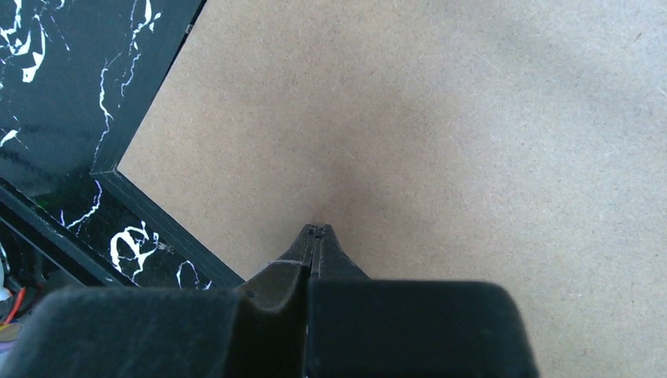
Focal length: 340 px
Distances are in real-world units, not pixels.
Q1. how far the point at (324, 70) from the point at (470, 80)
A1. about 5.8 centimetres

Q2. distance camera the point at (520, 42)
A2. about 12.3 centimetres

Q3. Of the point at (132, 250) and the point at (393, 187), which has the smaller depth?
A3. the point at (393, 187)

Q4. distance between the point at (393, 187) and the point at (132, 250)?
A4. about 16.4 centimetres

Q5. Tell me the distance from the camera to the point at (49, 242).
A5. about 22.3 centimetres

